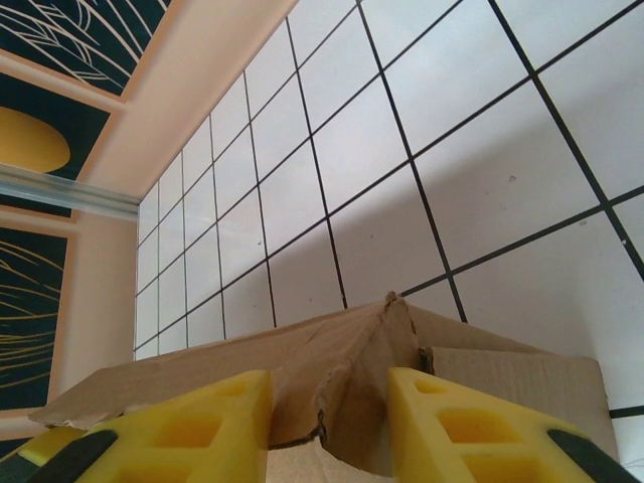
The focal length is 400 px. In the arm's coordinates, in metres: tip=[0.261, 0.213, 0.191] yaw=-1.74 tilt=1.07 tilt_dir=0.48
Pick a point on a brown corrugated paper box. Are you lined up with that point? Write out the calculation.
Brown corrugated paper box: at (329, 361)
Where the gripper would land if it went straight down: (330, 392)
Offset right in the picture ≈ 0.001 m
Offset up in the picture ≈ 0.007 m
Picture right, in the arm's axes = (cos(yaw), sin(yaw)) = (cos(-1.74), sin(-1.74)) = (-0.168, -0.986)
Picture up, in the arm's axes = (-sin(yaw), cos(yaw)) = (0.986, -0.168)
Move = offset right · picture right + offset up · picture up = 0.001 · (-0.168, -0.986) + 0.007 · (0.986, -0.168) = (0.007, -0.002) m
Goal = tip + move = (0.261, 0.213) + (0.007, -0.002) = (0.268, 0.211) m
Distance to move = √(0.007² + (-0.002)²) = 0.007 m
Lined up (within 0.02 m)? 0.007 < 0.02, so yes
